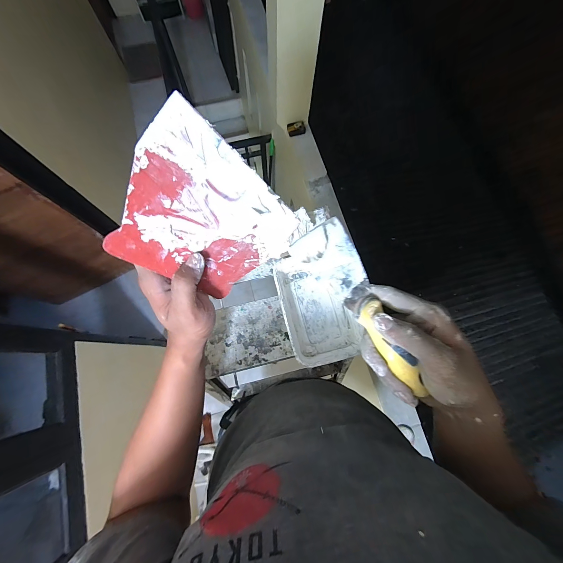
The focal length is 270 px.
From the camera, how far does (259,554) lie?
0.183m

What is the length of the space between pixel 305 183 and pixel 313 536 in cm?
145.6

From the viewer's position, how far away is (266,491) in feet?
0.746

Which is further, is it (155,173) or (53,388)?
(53,388)

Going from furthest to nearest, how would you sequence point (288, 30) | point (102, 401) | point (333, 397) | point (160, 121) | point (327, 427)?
point (102, 401) > point (288, 30) > point (333, 397) > point (327, 427) > point (160, 121)

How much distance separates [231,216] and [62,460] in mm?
1411

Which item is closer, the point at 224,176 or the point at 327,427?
the point at 224,176

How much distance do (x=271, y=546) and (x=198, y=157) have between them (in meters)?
0.295

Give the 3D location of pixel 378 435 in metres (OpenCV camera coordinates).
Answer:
(0.125, 0.199, 0.345)

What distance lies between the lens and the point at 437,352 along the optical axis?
222 millimetres

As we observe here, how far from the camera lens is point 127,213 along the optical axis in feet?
0.694

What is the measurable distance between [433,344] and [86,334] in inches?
65.04

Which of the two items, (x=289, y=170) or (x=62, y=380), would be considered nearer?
(x=62, y=380)

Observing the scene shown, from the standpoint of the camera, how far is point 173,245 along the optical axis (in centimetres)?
24.7

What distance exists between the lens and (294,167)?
1655mm

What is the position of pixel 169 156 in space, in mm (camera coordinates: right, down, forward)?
(-86, -96, 206)

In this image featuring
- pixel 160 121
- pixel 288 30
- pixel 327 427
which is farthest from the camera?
pixel 288 30

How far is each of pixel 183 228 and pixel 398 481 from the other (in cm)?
31.3

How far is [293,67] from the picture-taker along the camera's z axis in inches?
48.43

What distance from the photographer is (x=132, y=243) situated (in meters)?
0.226

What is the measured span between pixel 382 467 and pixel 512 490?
152 mm

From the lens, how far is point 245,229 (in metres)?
0.276

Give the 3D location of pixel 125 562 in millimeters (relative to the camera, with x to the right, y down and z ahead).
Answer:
(-139, 249, 237)
